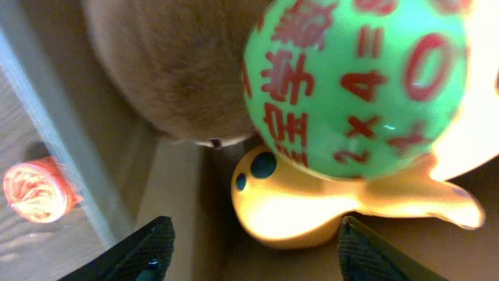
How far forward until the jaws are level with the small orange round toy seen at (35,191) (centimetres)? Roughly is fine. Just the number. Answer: 9
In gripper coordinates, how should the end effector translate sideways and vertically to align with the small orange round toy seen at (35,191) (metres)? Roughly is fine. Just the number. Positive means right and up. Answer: [-0.17, -0.05]
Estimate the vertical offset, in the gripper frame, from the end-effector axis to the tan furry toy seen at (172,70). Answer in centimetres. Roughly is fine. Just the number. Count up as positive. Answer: 6
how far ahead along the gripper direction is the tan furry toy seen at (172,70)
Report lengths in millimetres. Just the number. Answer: 18
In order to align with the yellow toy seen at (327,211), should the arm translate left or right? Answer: right
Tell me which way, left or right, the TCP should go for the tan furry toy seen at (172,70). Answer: left
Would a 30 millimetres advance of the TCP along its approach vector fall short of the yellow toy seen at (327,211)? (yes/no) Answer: no
